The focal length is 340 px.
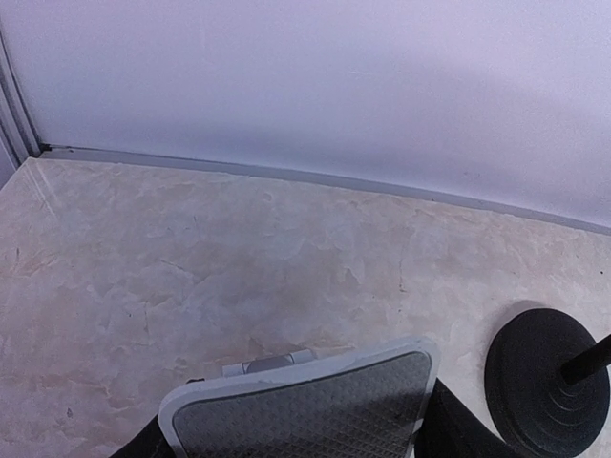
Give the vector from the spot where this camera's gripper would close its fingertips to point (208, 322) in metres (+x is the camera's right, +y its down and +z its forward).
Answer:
(-0.060, 0.005, 0.098)

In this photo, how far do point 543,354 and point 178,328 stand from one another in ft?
0.76

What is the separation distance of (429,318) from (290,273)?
0.316ft

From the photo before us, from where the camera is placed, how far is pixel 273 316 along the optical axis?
0.653 ft

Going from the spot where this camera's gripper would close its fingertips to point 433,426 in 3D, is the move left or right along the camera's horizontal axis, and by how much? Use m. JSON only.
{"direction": "right", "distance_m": 0.032}

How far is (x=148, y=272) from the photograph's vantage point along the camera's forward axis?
0.21 metres

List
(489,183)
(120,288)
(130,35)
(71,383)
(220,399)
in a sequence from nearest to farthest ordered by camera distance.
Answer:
(220,399)
(71,383)
(120,288)
(130,35)
(489,183)

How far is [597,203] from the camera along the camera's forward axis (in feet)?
0.94

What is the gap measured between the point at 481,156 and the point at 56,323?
0.36 meters

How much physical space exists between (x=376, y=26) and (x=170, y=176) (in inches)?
8.08

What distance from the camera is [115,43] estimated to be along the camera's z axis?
0.742 ft

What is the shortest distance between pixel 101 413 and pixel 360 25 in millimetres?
298

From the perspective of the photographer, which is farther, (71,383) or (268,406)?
(71,383)

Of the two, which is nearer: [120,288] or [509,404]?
[509,404]

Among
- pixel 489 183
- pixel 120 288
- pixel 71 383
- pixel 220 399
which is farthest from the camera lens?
pixel 489 183

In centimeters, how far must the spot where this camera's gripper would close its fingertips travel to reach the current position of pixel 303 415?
2.9

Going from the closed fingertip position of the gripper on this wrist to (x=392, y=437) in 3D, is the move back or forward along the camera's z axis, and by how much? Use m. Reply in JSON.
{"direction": "back", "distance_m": 0.018}

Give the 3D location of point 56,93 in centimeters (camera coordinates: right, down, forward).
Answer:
(-26.1, -14.1, 26.5)

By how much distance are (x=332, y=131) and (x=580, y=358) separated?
0.833 ft

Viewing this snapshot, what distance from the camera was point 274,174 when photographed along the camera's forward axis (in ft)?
1.00

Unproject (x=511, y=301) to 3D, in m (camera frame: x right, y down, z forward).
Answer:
(0.154, 0.055, 0.218)

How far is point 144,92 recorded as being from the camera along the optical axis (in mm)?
263

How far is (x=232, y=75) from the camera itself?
0.815ft

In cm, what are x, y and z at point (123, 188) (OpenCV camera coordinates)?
(-15.7, -3.5, 26.0)

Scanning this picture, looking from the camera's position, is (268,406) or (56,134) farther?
(56,134)

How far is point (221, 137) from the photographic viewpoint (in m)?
0.30

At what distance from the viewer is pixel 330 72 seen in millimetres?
239
